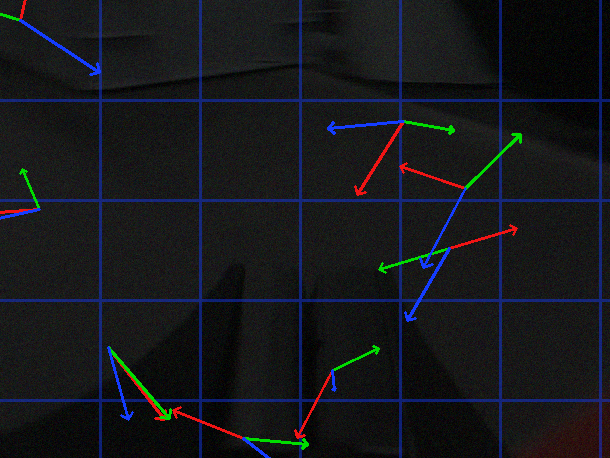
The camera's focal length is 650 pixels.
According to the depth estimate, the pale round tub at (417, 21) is 0.893 meters from the camera.
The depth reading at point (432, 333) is 0.383 meters.
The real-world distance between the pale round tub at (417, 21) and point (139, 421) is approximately 0.897 meters.
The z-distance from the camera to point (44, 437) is 0.063 meters.
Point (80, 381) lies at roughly 0.324 meters from the camera.
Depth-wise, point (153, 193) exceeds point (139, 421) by 0.474 meters.
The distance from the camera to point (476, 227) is 0.524 meters.
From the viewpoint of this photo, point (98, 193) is 0.538 meters away.
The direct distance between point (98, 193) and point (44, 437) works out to 0.499 meters.
